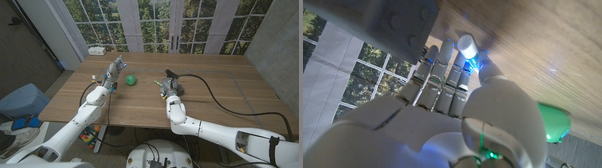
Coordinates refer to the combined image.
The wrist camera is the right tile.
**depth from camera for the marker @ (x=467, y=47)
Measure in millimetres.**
About 111 millimetres.

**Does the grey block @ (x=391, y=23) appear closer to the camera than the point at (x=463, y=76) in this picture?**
Yes.

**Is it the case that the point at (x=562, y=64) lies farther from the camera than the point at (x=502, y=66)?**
No.

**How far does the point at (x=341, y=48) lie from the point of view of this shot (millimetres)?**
About 465 millimetres.

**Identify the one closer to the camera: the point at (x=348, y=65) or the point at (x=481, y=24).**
The point at (x=481, y=24).

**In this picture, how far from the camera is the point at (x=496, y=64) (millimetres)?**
About 150 millimetres.

